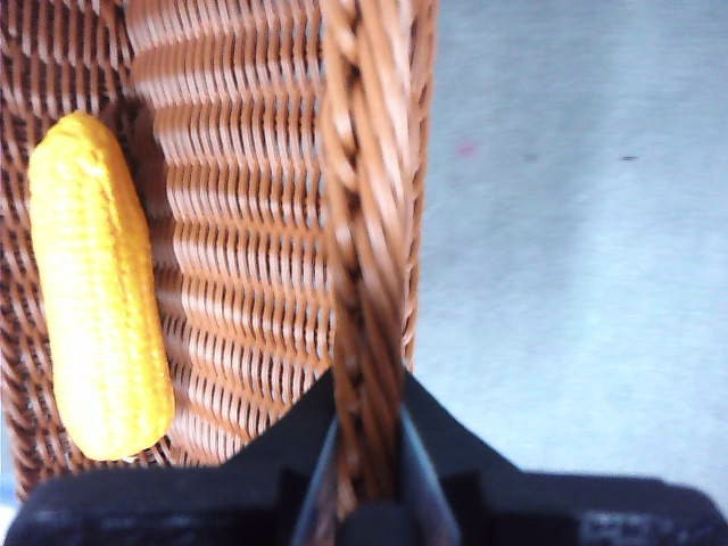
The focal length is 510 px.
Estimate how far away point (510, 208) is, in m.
0.310
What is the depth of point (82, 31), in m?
0.222
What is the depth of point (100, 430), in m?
0.197
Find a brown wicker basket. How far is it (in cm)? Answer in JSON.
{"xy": [274, 228], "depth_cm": 17.8}
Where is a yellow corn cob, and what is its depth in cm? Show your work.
Location: (98, 284)
Endpoints: (70, 114), (124, 459)
Apparent size = sqrt((124 - 70)^2 + (459 - 114)^2) = 349 px
Actual size: about 13.4 cm
Distance from the camera = focal length * actual size / apparent size = 510 * 13.4 / 349 = 19.6 cm
